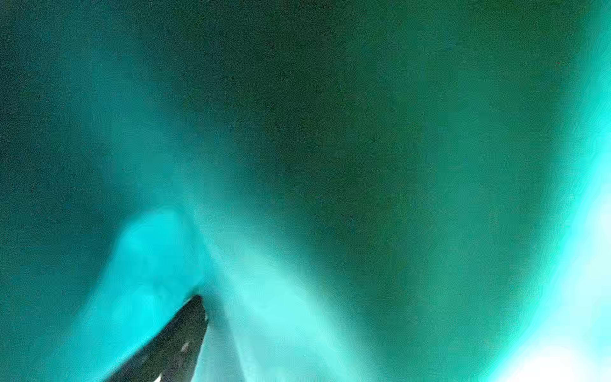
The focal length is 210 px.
| point <194, 286> camera distance | 95mm. |
| viewer distance to point <173, 297> | 95mm. |
| depth at point <179, 344> | 80mm. |
| depth reading for point <433, 333> | 78mm. |
